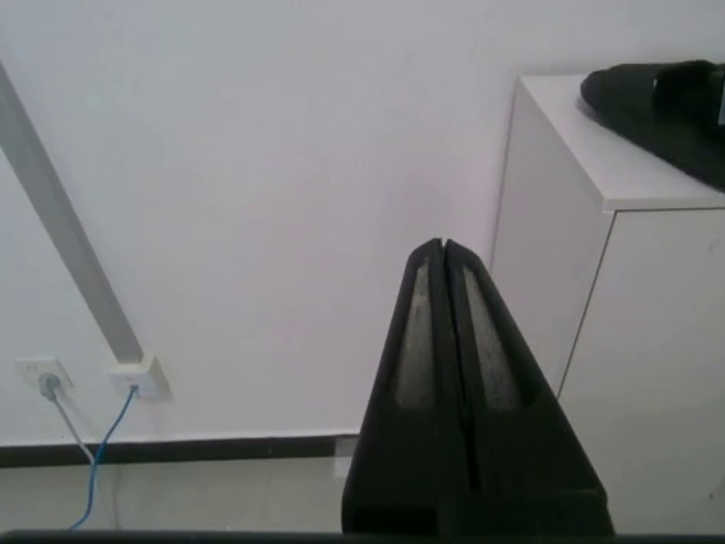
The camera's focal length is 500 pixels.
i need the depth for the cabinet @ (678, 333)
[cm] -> Depth: 38.1 cm.
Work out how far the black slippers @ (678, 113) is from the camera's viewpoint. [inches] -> Roughly 14.1 in.
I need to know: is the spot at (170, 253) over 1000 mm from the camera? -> No
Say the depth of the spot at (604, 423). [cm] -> Depth: 46.1 cm.
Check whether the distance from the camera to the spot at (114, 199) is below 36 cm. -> No
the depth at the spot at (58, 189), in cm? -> 60.5 cm, roughly.
